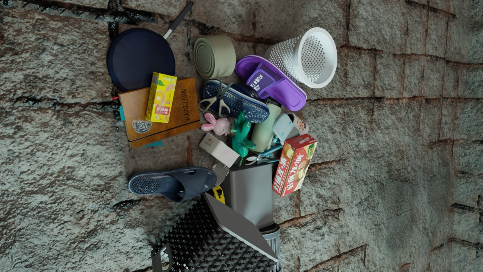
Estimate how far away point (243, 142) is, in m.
1.087
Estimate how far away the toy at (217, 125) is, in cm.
113.3
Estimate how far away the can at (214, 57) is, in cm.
105.2
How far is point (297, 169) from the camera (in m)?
1.259
